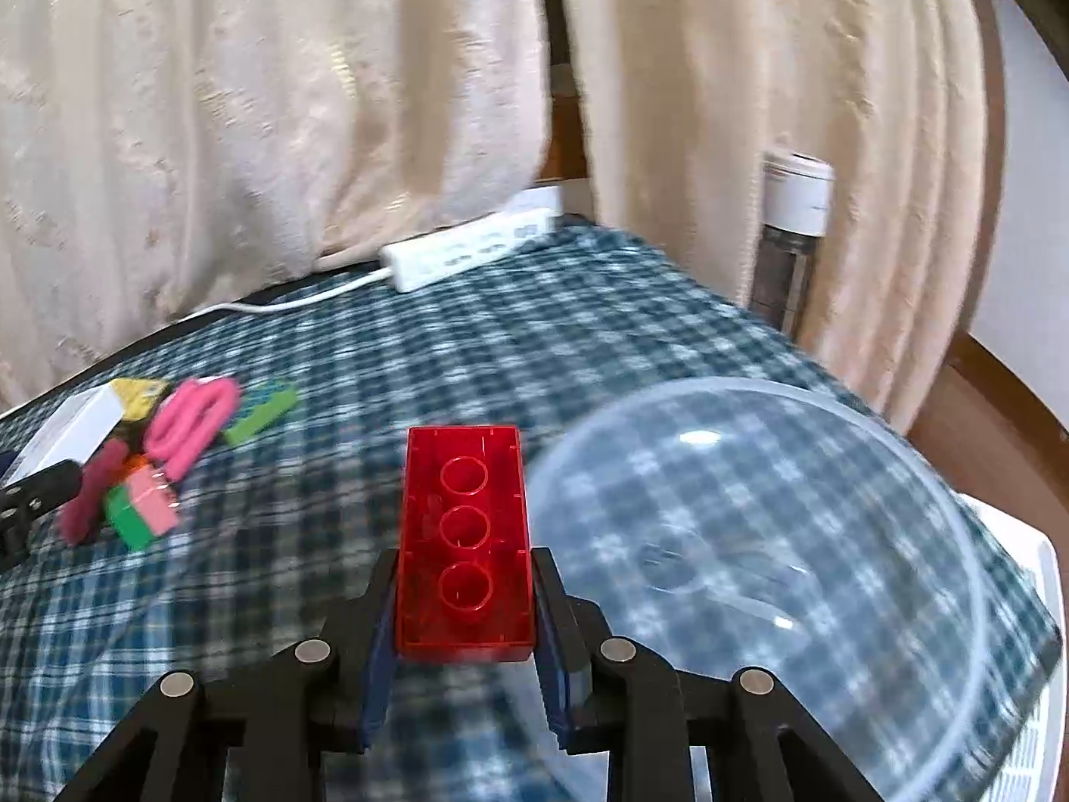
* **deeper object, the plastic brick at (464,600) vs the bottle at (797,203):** the bottle
